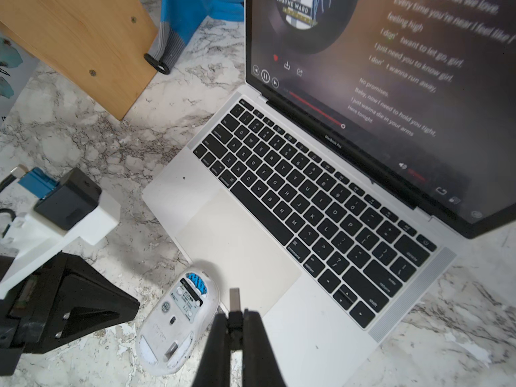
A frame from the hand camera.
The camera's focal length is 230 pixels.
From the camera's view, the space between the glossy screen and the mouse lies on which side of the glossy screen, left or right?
left

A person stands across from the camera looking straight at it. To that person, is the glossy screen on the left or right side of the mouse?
left

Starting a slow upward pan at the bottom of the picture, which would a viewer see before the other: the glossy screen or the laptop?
the laptop

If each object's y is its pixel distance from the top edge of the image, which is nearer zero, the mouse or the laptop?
the laptop

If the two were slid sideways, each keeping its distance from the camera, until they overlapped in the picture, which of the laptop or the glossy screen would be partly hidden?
the laptop

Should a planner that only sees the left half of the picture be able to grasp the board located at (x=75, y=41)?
yes

